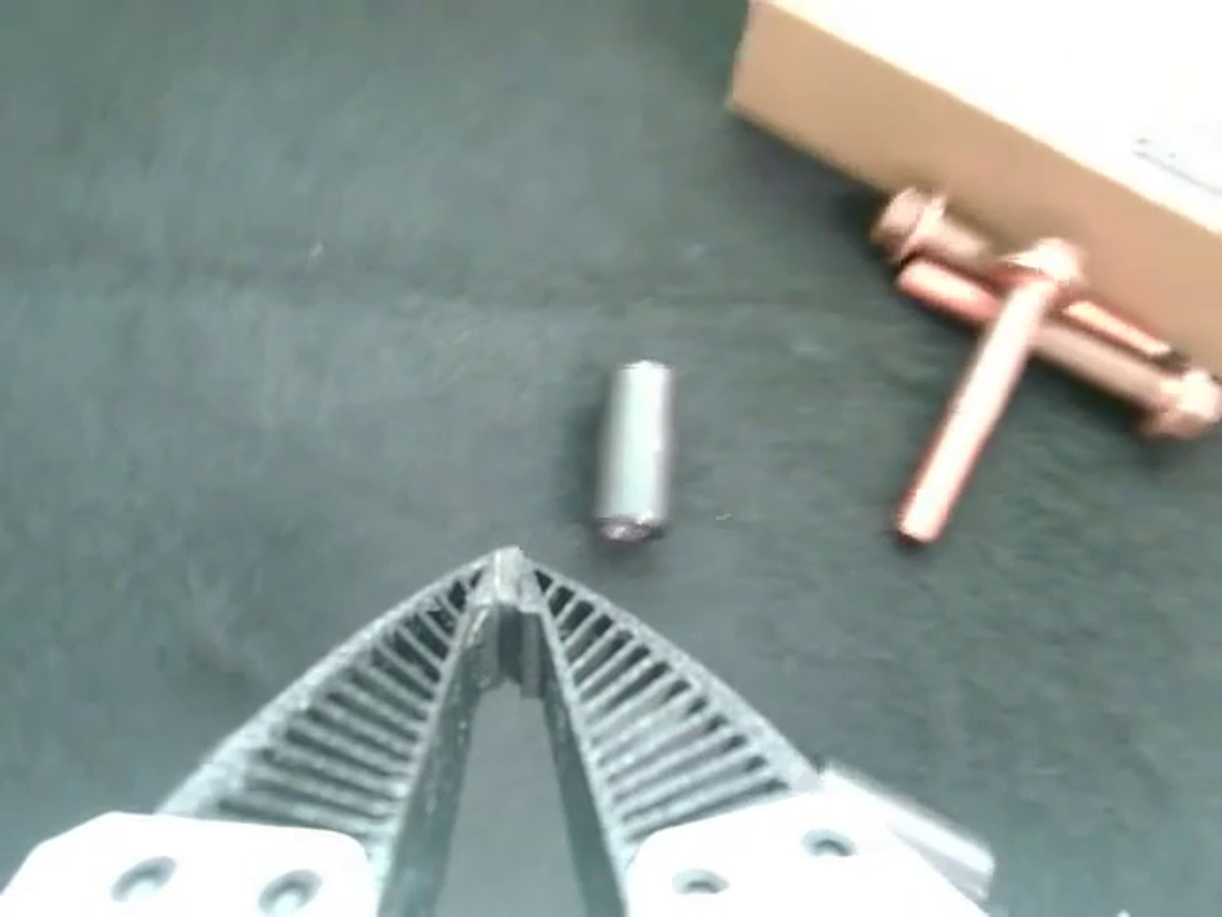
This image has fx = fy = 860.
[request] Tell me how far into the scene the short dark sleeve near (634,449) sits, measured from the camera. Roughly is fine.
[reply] Around 18 centimetres.
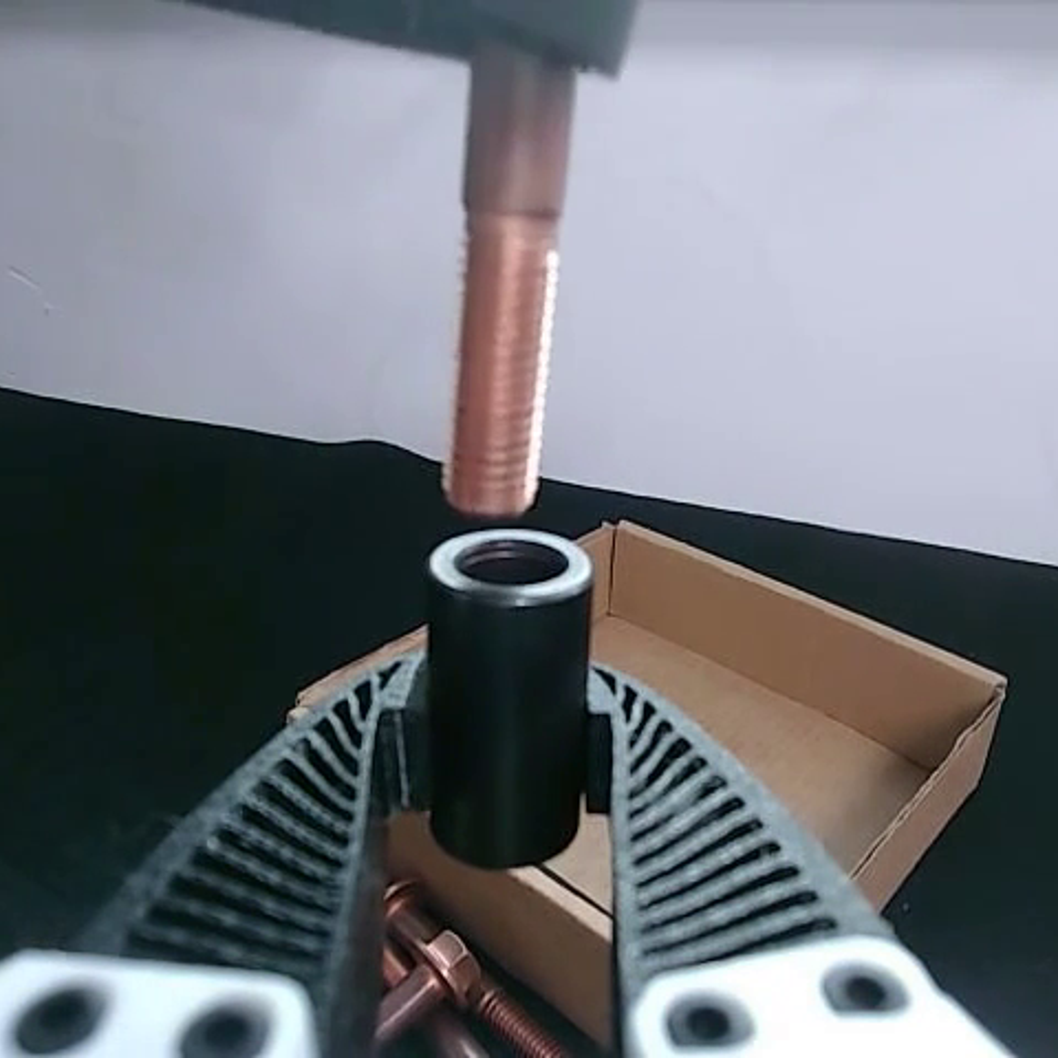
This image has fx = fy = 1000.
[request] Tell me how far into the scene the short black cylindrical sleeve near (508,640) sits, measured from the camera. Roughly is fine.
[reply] Around 11 centimetres.
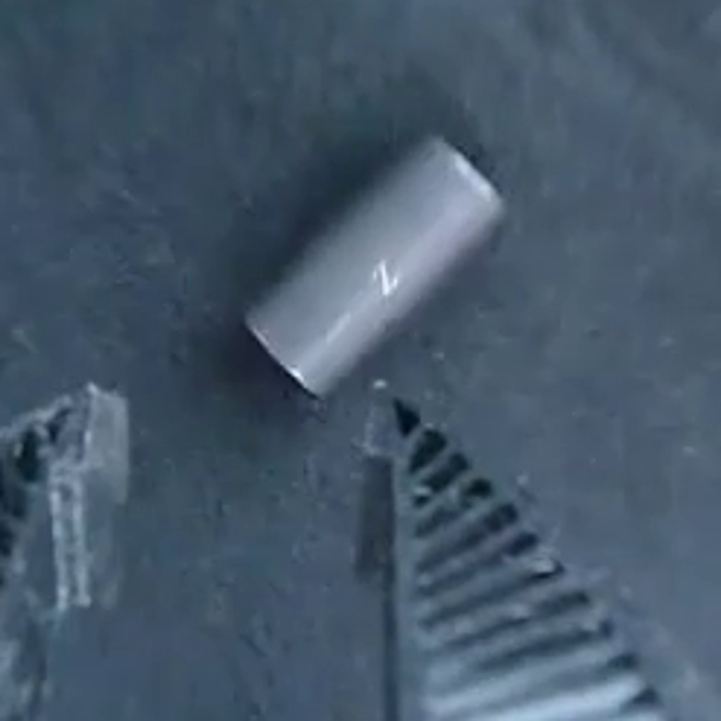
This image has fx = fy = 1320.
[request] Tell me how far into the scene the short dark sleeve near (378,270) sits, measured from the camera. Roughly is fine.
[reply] Around 18 centimetres.
